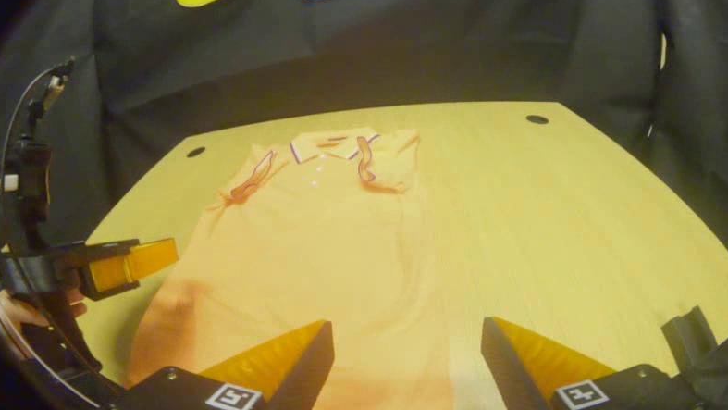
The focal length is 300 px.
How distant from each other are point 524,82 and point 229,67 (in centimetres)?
77.5

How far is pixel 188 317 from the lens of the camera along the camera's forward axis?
243 mm

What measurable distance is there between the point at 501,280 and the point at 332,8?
2.282 ft

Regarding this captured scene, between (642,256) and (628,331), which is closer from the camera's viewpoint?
(628,331)

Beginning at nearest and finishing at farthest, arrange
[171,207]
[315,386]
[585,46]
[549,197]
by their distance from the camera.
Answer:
[315,386], [549,197], [171,207], [585,46]

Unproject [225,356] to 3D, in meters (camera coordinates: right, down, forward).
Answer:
(-0.128, 0.150, 0.209)

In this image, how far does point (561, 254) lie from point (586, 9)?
752 millimetres

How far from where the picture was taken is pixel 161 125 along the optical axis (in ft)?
2.49

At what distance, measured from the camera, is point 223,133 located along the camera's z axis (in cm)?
72.5

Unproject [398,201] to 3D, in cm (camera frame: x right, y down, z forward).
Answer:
(4.2, -0.5, 36.6)

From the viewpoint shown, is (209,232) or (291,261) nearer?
(291,261)

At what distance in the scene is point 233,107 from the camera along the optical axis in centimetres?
72.2

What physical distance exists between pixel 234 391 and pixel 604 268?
1.079ft

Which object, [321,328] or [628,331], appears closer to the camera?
[321,328]

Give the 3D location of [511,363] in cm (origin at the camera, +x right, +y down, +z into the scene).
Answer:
(5.5, 7.2, 9.1)

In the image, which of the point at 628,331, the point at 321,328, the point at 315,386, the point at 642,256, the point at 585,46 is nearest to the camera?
the point at 315,386

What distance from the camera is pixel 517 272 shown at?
251 millimetres

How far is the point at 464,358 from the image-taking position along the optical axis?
0.630ft

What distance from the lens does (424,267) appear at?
27.5 centimetres

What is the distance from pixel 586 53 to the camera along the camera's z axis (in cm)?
51.2

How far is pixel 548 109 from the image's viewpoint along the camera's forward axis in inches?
23.99

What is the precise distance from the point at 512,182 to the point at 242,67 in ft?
2.29

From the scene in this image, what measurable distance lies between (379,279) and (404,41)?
23.78 inches
